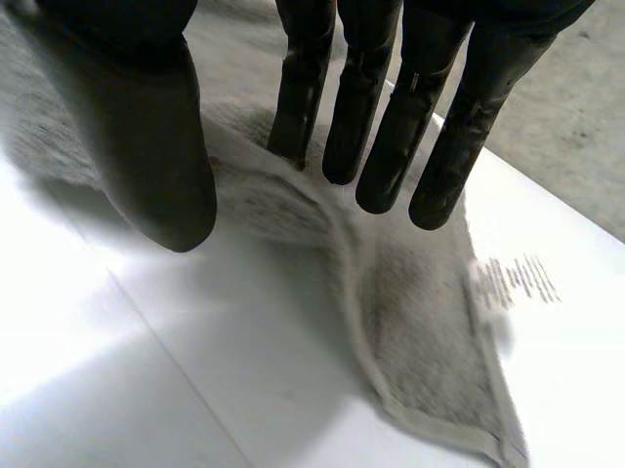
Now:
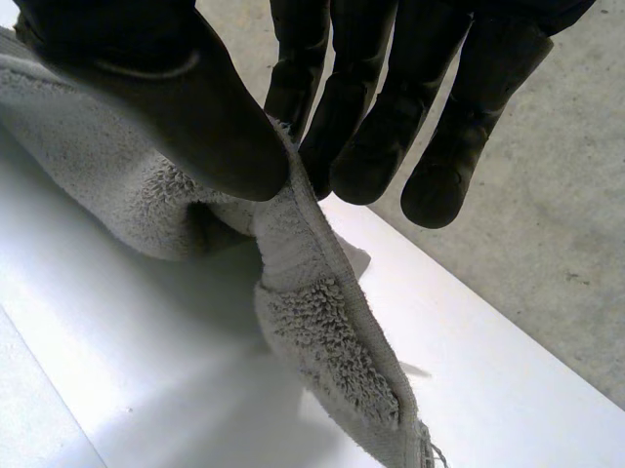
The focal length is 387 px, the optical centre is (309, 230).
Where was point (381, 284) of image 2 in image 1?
[518, 228]
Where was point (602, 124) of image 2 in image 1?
out of view
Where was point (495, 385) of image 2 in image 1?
out of view
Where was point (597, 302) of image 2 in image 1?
out of view
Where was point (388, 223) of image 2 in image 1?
[504, 160]
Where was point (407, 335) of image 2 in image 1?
[567, 292]
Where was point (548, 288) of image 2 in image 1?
out of view
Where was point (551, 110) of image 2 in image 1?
out of view
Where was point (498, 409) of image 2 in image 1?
out of view
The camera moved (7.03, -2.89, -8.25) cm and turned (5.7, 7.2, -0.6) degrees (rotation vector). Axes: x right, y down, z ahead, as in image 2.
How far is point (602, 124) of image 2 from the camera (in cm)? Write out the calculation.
Same point in image 1: out of view, so can't triangulate
Depth ~ 49.2 cm
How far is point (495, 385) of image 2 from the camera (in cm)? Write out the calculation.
Same point in image 1: out of view, so can't triangulate
Depth ~ 42.6 cm
